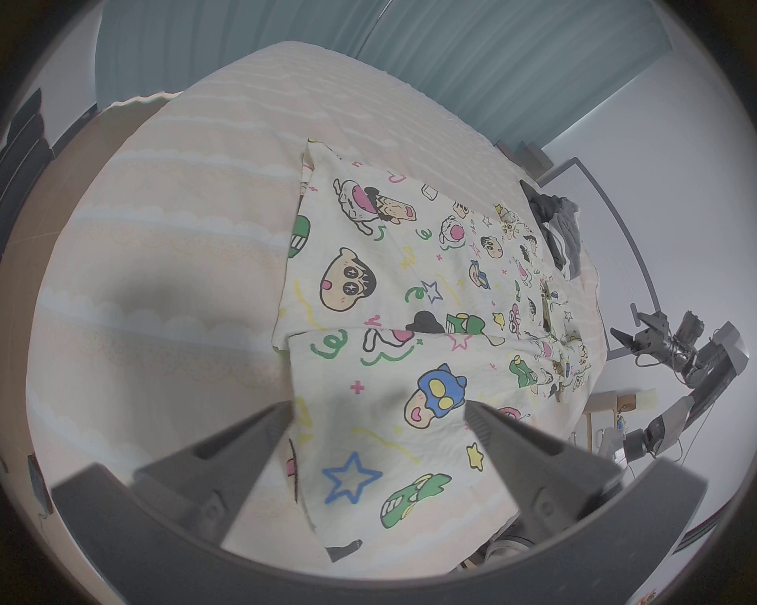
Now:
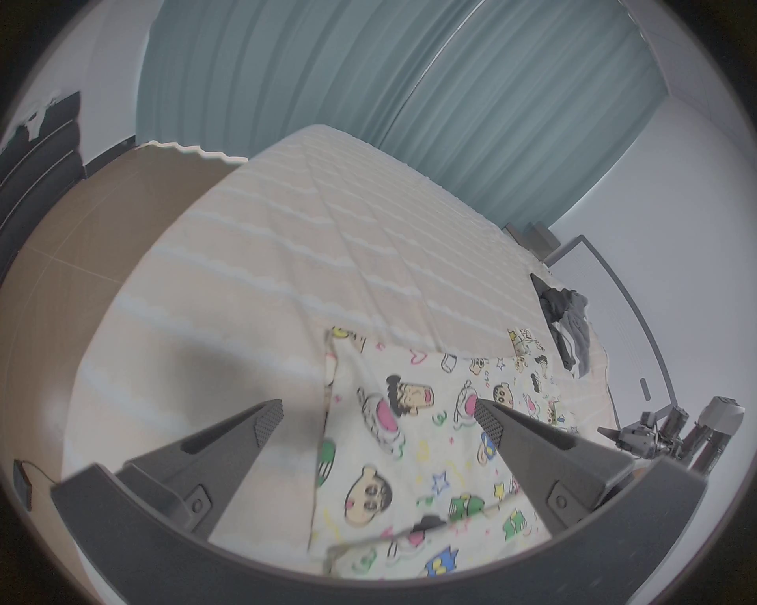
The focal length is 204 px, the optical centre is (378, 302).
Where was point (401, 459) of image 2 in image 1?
[382, 242]
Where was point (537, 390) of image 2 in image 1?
[527, 260]
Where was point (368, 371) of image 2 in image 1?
[344, 169]
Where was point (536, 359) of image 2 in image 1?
[524, 237]
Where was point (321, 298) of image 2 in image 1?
[297, 134]
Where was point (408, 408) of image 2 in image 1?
[389, 217]
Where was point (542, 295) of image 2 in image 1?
[531, 199]
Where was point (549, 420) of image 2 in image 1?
[542, 293]
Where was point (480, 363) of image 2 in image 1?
[465, 208]
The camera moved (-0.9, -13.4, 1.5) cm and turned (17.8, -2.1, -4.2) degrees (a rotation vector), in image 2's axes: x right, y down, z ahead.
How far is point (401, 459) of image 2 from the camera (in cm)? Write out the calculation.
Match in image 1: (382, 242)
Lens distortion: too large to triangulate
Depth by eye ~ 15.4 cm
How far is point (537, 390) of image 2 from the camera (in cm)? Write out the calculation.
Match in image 1: (527, 260)
Lens distortion: too large to triangulate
Depth by eye ~ 33.4 cm
